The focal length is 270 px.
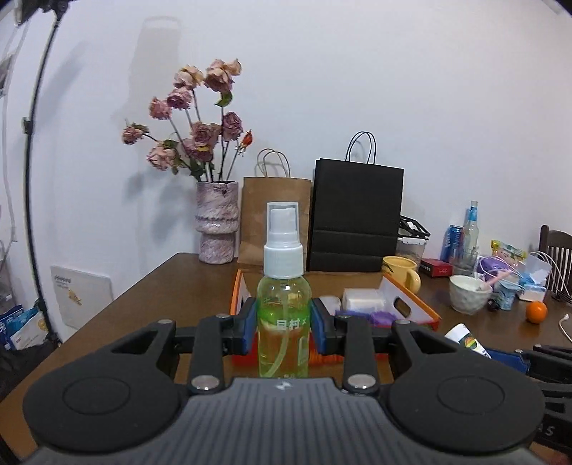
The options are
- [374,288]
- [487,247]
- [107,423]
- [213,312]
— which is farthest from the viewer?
[487,247]

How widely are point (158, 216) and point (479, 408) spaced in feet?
3.13

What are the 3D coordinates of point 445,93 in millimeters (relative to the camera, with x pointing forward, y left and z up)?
(717, -566, 514)

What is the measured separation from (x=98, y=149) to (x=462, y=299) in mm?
1255

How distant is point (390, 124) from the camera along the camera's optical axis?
29.93 inches

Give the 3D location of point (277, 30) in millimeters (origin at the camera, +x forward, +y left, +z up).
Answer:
(696, 26, 700)

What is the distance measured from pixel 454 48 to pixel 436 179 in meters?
0.55

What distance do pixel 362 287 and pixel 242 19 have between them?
0.93m

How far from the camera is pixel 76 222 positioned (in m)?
0.86

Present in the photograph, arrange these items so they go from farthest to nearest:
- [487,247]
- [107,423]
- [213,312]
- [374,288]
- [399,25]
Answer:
[487,247] > [399,25] > [374,288] > [213,312] > [107,423]

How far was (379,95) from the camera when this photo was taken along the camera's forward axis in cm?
73.9

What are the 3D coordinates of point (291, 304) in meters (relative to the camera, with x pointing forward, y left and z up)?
(0.132, -0.003, -0.033)

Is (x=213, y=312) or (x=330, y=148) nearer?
(x=213, y=312)

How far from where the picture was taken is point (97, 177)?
82.4 cm

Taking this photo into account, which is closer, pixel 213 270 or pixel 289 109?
pixel 213 270

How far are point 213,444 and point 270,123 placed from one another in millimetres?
836

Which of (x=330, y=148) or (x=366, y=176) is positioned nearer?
(x=366, y=176)

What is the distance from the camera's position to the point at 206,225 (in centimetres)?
72.4

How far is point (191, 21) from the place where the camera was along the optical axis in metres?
0.69

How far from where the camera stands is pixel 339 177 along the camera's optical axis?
2.316 feet

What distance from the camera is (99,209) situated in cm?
85.1

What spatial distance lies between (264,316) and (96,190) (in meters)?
1.03

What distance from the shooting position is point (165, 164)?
2.001ft
